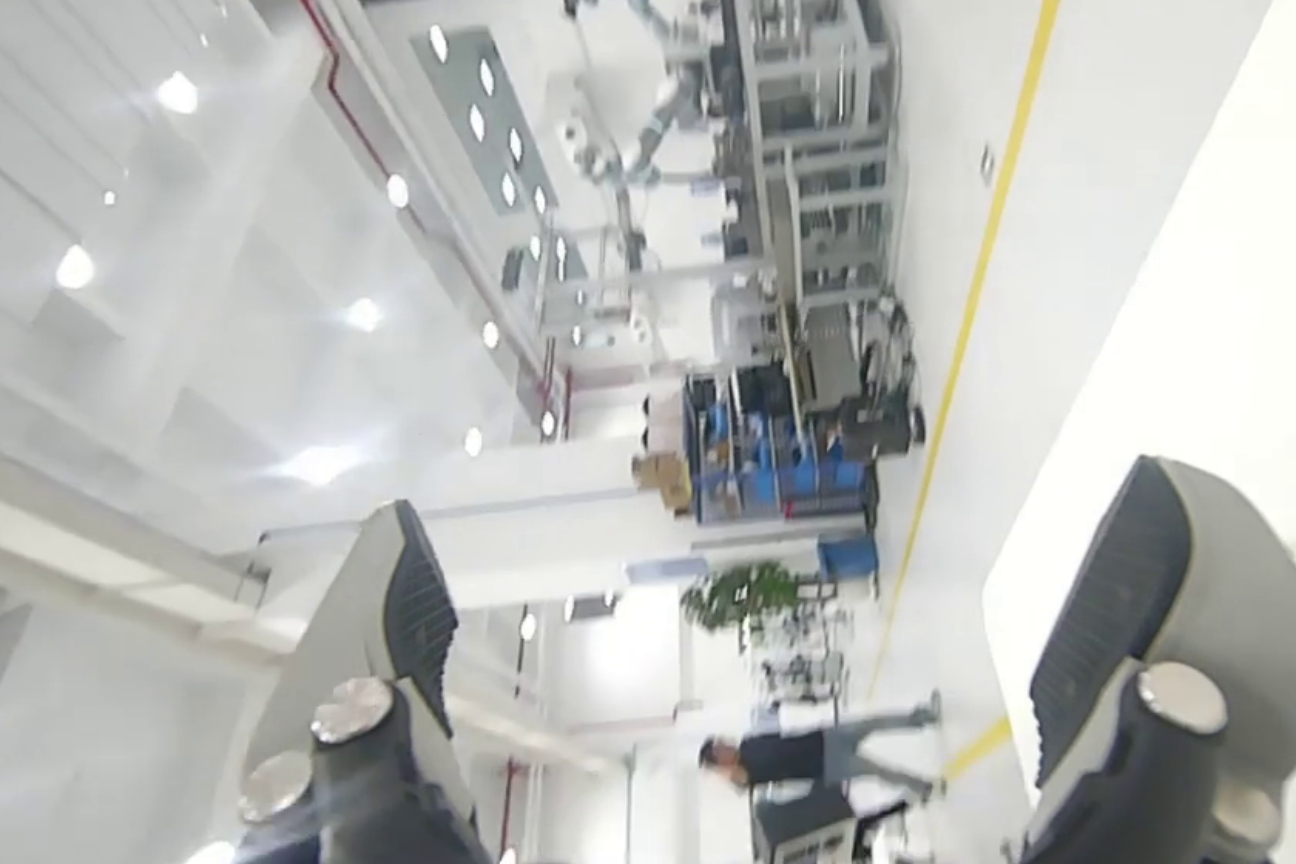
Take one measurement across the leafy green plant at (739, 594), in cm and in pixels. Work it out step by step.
Actual size ≈ 113.9 cm
Opposite edges: (683, 612), (797, 577)
Size in the image = sqrt((797 - 683)^2 + (612 - 577)^2) = 119 px
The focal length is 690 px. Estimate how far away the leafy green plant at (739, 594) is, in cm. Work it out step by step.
Depth = focal length * actual size / size in the image = 690 * 113.9 / 119 = 660.4 cm
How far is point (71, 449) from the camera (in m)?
4.17
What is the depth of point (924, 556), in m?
4.36
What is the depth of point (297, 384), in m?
5.64
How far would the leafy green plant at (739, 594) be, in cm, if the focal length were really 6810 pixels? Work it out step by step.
Depth = focal length * actual size / size in the image = 6810 * 113.9 / 119 = 6518.1 cm
